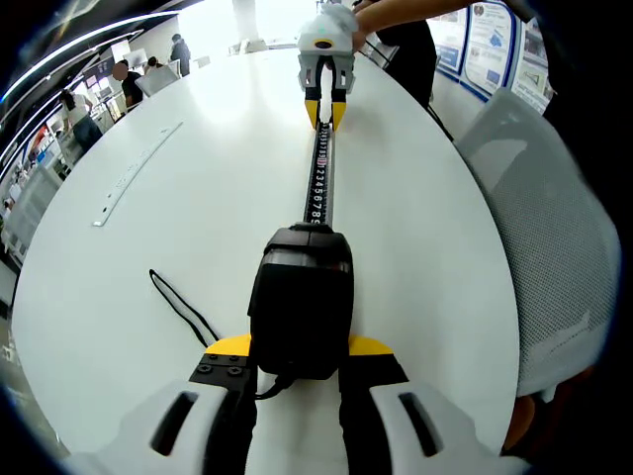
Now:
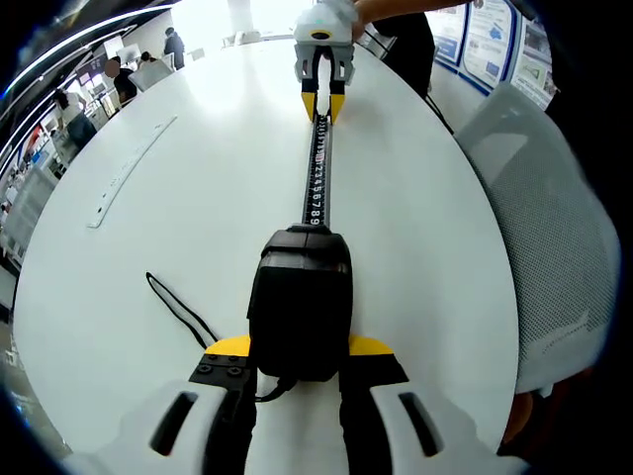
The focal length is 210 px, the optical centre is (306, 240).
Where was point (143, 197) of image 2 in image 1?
[148, 198]
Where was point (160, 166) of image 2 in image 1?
[166, 169]
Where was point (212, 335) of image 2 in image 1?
[213, 334]
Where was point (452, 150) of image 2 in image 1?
[451, 157]
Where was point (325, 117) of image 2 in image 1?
[328, 124]
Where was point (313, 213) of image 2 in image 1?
[313, 213]
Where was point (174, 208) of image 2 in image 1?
[179, 209]
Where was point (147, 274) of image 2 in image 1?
[151, 271]
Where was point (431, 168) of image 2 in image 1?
[431, 174]
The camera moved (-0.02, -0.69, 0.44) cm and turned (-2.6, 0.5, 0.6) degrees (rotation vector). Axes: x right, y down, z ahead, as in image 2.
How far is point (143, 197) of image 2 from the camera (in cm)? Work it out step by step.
In image 1: (148, 198)
Lens distortion: too large to triangulate
Estimated depth ≈ 21.5 cm
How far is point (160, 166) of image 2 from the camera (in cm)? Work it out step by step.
In image 1: (166, 169)
Lens distortion: too large to triangulate
Estimated depth ≈ 24.4 cm
